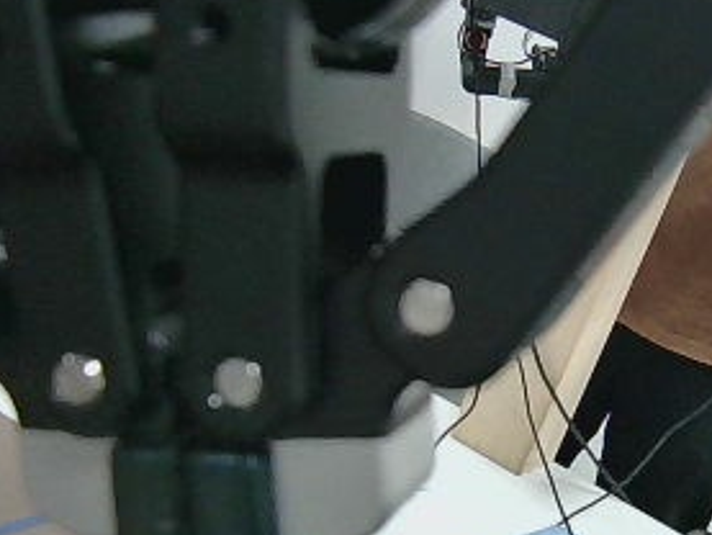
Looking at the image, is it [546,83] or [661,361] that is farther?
[661,361]

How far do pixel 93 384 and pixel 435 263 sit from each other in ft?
0.120

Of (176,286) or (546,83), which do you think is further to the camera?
(176,286)

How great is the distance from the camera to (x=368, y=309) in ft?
0.347

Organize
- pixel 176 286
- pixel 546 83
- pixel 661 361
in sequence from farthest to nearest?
pixel 661 361 → pixel 176 286 → pixel 546 83

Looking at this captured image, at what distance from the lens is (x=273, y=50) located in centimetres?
10.0

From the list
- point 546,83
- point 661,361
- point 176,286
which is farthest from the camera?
point 661,361

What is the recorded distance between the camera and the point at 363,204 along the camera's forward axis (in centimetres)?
11.8

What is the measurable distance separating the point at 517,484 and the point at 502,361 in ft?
3.766

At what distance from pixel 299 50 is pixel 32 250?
33 mm

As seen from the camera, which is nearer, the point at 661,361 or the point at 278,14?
the point at 278,14

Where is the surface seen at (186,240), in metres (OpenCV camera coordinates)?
(-0.015, -0.002, 0.109)

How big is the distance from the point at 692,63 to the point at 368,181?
0.038m

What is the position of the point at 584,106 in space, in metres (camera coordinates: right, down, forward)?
(0.018, -0.013, 0.094)

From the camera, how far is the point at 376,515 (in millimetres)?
112

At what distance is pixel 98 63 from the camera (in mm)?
112

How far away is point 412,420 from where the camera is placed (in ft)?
0.373

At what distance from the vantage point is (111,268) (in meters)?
0.114

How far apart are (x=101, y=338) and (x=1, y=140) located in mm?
20

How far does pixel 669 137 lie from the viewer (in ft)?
0.302

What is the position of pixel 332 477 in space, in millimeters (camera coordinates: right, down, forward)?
(-2, 20, 112)

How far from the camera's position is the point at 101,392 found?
0.380 feet

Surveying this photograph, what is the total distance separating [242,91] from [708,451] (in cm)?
158.5
